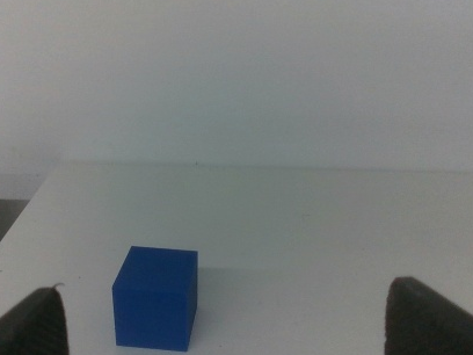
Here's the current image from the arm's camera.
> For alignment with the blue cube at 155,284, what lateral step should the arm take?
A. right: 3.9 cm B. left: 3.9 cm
B
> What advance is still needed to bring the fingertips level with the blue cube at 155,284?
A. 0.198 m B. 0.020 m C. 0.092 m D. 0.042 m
A
